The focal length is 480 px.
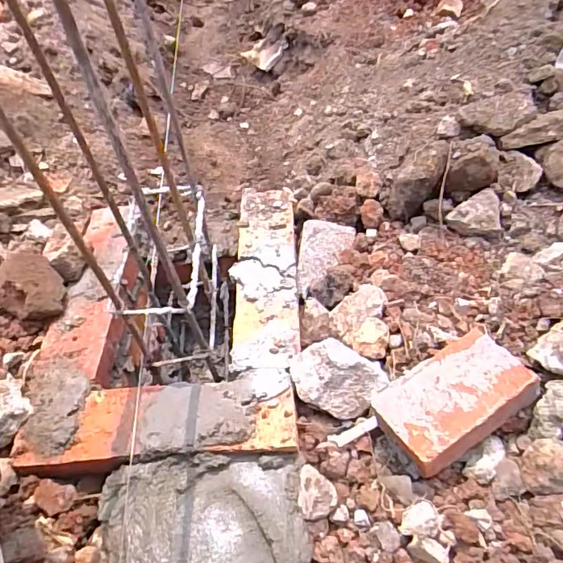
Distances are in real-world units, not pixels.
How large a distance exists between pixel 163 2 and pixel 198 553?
164.6 centimetres

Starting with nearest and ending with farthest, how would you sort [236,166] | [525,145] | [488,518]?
[488,518] → [525,145] → [236,166]

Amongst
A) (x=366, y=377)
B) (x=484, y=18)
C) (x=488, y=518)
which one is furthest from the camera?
(x=484, y=18)

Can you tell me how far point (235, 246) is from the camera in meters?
0.74

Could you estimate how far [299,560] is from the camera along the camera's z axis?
41.5 centimetres

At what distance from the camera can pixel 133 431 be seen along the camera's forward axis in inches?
19.62

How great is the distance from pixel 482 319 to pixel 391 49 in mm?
611

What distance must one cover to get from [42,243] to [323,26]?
700 mm

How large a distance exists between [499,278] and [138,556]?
47.2 cm

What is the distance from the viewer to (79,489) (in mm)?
509

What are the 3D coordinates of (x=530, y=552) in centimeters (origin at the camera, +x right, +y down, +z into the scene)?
(18.9, 20.6, 36.8)

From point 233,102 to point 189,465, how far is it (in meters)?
0.89

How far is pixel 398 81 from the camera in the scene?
83.6cm

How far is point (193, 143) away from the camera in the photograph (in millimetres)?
1029

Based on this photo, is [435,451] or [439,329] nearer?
[435,451]

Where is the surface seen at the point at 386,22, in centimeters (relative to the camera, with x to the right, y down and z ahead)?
(21.1, -51.8, 96.8)

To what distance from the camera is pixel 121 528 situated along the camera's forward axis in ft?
1.47

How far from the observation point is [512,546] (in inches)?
14.97

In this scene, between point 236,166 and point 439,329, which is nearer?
point 439,329

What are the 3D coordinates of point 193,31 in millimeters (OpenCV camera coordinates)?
(-275, -784, 1517)

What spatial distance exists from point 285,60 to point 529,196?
2.180 feet

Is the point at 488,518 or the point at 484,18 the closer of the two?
the point at 488,518

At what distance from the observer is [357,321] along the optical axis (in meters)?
0.57
